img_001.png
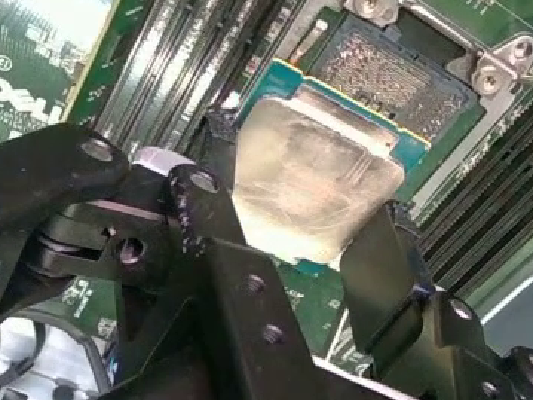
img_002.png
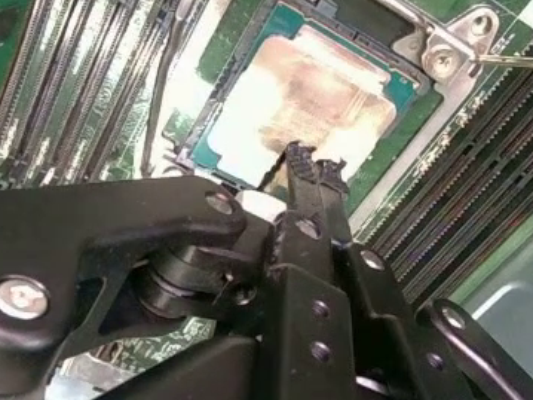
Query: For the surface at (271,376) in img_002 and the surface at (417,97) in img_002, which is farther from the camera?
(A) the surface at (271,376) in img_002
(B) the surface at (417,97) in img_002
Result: B
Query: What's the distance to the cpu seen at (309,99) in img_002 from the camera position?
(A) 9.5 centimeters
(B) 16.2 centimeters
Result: B
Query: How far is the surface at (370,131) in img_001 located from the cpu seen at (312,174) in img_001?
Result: 1.7 centimeters
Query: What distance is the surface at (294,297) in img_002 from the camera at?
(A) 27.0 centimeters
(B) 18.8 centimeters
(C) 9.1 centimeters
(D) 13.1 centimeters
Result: C
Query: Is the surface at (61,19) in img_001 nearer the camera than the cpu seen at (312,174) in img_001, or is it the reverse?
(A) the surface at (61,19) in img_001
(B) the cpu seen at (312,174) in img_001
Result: B
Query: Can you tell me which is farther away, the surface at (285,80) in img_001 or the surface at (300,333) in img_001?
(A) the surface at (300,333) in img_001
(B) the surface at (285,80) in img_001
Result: B
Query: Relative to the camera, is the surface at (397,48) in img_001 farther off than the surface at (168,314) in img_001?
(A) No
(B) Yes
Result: B
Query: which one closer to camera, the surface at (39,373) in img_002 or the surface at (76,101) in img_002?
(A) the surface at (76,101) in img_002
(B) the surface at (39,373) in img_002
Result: B
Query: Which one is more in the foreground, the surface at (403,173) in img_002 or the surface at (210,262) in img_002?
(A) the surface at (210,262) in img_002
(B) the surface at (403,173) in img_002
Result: A
